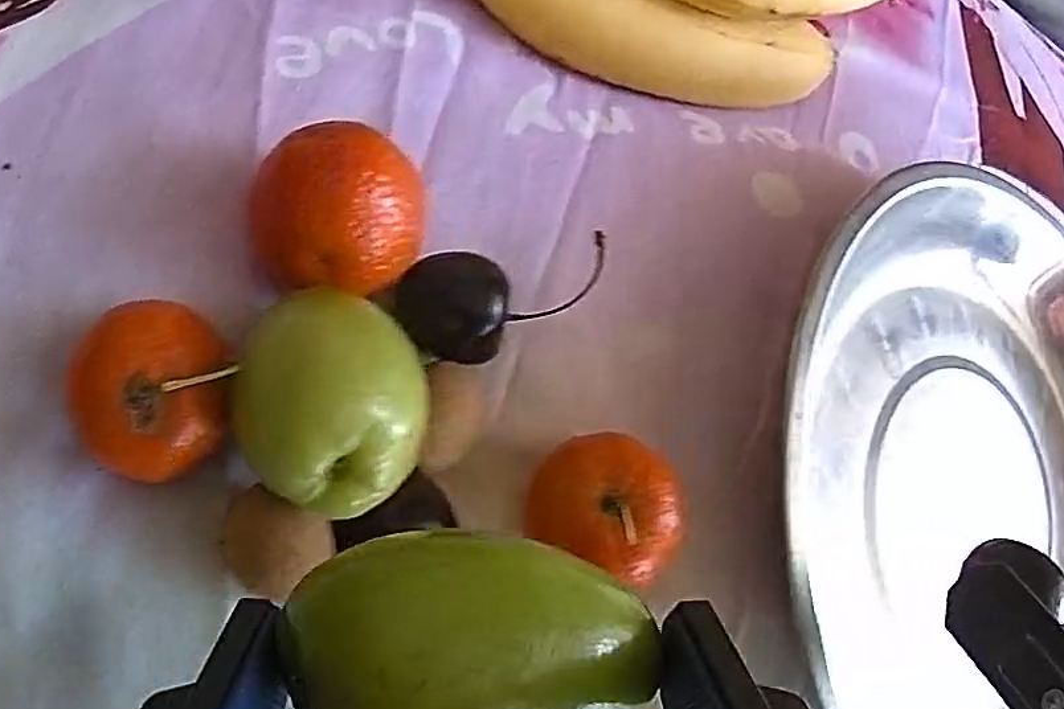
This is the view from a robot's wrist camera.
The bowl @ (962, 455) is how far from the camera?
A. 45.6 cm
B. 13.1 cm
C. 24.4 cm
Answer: C
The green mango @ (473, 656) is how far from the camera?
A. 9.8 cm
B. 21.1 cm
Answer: A
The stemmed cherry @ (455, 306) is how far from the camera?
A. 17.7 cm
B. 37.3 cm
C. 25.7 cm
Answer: A
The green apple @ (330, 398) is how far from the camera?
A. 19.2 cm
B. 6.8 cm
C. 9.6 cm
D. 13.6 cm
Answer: D
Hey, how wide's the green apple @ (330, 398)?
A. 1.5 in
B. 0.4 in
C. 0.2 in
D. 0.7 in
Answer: A
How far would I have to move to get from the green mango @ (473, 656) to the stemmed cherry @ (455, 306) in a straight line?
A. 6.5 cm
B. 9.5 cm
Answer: B
